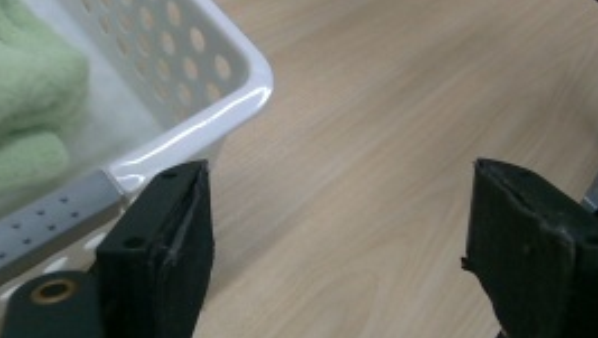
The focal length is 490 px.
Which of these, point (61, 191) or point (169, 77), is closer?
point (61, 191)

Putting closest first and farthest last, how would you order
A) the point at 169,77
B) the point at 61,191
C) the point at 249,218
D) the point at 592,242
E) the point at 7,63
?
the point at 592,242
the point at 61,191
the point at 7,63
the point at 169,77
the point at 249,218

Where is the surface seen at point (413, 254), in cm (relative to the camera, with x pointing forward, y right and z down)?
(24.5, 5.7, 4.3)

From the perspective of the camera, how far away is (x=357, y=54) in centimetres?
30.6

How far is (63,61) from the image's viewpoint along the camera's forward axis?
0.182 metres

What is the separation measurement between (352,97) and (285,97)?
4.3 centimetres

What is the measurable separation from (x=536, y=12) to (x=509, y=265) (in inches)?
15.32

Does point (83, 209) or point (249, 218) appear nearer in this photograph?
point (83, 209)

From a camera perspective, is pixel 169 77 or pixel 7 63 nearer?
pixel 7 63

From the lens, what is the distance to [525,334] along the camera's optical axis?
0.077 metres

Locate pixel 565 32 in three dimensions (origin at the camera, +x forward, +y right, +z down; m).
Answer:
(0.400, 0.223, -0.114)

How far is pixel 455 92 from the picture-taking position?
0.318 m

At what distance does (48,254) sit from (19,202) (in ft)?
0.280

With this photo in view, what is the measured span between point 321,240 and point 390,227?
0.131ft

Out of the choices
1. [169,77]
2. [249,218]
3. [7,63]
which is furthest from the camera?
[249,218]

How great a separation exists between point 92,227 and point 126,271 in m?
0.065

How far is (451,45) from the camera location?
1.122ft

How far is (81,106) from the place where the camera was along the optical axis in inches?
7.66

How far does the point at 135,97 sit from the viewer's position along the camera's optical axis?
0.235m

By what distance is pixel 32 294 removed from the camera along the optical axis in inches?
2.64

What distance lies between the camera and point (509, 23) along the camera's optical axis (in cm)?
38.1

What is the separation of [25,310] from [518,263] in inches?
2.90

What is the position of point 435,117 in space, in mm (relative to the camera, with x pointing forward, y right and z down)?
(299, 85, -32)
